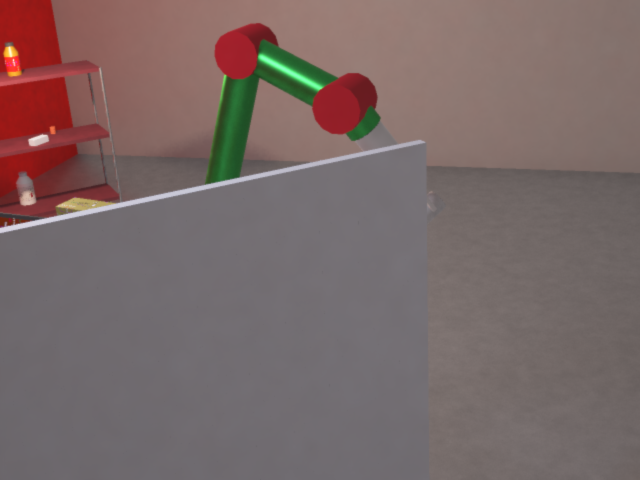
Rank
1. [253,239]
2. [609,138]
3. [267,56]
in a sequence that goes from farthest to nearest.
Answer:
[609,138] → [267,56] → [253,239]

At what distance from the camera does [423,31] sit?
487.1 cm

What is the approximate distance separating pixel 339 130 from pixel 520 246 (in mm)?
2442

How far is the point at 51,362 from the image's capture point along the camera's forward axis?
125.7cm

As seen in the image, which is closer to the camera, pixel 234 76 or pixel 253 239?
pixel 253 239

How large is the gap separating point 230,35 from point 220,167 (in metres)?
0.316

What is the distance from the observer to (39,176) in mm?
5428

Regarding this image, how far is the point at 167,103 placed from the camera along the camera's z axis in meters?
5.510

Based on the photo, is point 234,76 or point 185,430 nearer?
point 185,430

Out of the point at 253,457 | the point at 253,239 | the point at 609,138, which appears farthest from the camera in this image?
the point at 609,138

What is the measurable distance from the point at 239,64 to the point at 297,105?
3.449m

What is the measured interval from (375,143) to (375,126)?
3.6 centimetres

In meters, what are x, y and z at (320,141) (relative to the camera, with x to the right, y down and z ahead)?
(0.003, -0.616, 5.314)

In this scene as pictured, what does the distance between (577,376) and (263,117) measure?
2989 mm

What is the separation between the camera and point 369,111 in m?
1.752

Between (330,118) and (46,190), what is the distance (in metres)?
3.818

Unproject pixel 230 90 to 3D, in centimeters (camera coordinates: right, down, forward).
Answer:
(-20.0, -33.4, 189.6)

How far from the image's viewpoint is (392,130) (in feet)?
16.908

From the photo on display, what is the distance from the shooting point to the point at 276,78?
1.810m

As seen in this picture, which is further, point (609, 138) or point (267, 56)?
point (609, 138)

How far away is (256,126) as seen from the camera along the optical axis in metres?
5.396

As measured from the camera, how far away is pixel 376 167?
1.411 meters

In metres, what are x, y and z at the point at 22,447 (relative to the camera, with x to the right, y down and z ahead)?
(-0.448, 0.313, 1.280)
